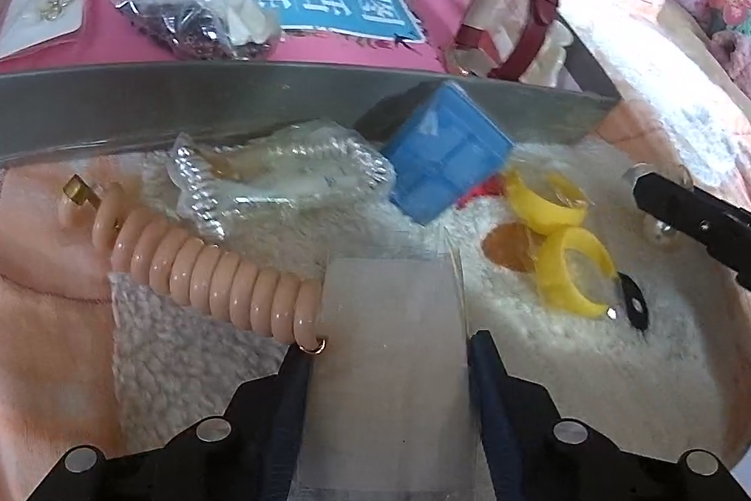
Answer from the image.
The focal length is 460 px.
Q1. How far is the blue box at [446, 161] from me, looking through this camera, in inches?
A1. Close to 5.7 inches.

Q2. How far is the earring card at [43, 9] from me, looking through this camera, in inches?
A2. Close to 5.0 inches.

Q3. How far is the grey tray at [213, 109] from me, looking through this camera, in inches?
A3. Close to 5.0 inches.

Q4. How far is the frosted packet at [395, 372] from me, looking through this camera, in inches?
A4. Close to 4.3 inches.

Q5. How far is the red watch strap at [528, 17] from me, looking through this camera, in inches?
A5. Close to 7.0 inches.

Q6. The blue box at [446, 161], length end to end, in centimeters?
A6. Looks like 4.4 centimeters.

